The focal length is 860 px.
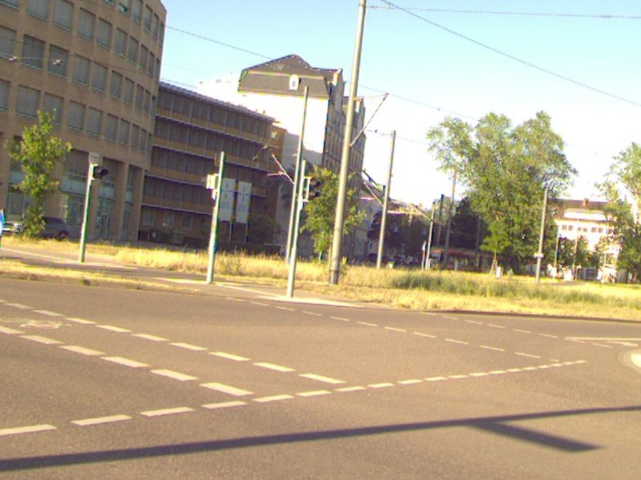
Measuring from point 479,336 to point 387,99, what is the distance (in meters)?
14.5

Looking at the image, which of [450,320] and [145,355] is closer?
[145,355]

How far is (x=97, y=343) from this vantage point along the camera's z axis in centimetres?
1048

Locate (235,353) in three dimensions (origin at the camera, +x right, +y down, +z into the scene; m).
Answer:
(-1.09, 1.42, 11.27)

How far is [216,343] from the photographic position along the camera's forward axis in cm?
1191

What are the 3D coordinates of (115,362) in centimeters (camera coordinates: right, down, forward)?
(-217, 126, 929)

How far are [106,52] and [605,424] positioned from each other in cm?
6773

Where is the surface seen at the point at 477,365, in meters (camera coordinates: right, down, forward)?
(2.53, 1.93, 13.59)

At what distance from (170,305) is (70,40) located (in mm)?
55100

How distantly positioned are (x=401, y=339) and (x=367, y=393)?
22.4ft

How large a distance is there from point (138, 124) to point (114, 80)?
6.52m

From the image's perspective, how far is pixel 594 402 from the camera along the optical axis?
1127 centimetres

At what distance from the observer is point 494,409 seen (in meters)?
9.48

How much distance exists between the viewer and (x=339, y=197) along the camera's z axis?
3313cm

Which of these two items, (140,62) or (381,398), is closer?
(381,398)

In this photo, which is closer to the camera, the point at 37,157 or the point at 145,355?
the point at 145,355

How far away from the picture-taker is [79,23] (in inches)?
2682

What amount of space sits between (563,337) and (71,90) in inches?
2119

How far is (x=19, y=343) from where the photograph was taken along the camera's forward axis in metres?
9.69

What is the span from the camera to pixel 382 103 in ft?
105

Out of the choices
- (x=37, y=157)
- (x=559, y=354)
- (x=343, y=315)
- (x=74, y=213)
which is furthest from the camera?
(x=74, y=213)

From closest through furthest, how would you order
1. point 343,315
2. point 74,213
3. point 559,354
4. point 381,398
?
point 381,398 → point 559,354 → point 343,315 → point 74,213

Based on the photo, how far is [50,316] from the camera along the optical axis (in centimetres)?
1259
